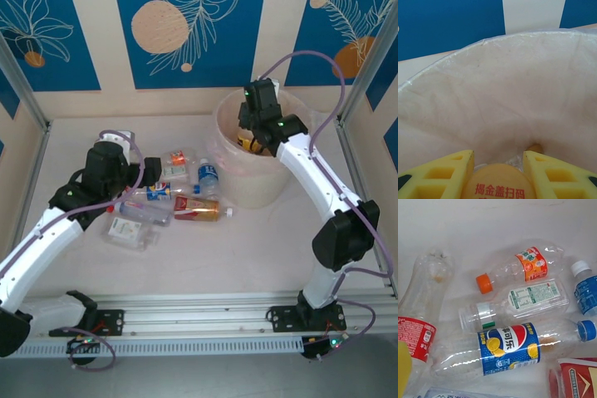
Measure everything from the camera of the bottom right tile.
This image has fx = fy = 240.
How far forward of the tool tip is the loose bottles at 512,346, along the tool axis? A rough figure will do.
about 0.16m
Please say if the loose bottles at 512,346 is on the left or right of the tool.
left
